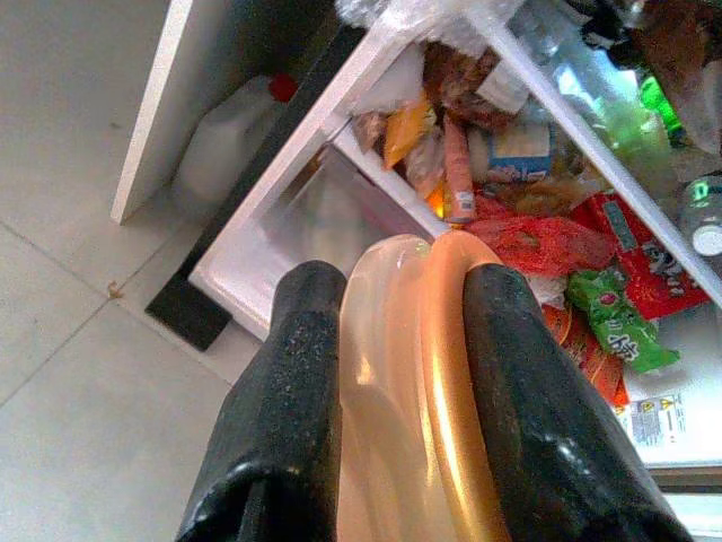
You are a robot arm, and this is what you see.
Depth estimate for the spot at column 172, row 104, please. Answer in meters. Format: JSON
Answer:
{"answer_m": 0.537}
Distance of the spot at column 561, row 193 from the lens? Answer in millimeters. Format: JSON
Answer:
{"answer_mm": 618}
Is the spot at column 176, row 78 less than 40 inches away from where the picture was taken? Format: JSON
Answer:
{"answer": true}
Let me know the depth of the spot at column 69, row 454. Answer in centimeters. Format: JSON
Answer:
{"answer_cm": 59.6}
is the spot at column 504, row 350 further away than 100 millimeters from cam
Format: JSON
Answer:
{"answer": false}
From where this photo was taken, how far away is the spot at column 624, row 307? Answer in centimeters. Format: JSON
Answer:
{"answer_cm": 61.1}
